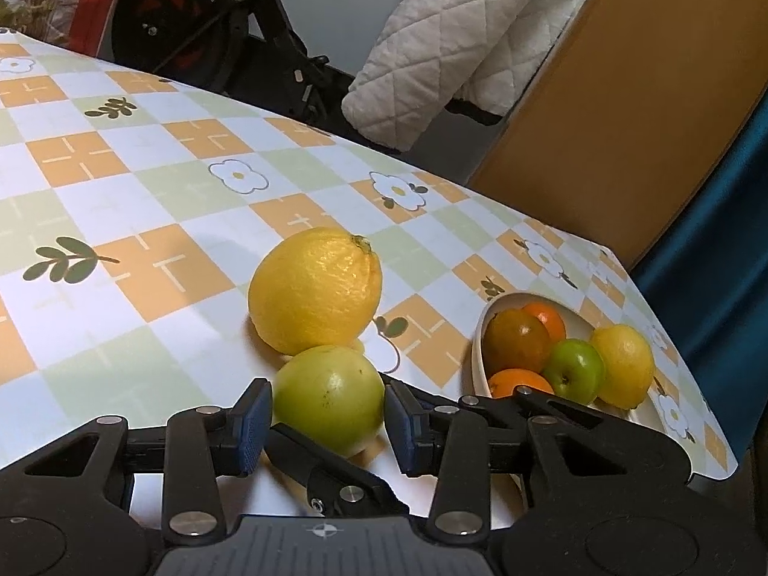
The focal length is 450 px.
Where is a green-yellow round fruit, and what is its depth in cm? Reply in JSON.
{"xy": [328, 392], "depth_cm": 14.8}
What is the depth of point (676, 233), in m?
0.56
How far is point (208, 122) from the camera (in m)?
0.35
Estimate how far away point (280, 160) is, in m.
0.35
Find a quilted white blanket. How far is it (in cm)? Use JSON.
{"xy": [485, 5], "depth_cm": 61.8}
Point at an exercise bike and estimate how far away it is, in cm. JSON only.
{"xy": [180, 24], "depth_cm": 99.7}
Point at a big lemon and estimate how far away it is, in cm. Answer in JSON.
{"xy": [314, 291], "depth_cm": 17.8}
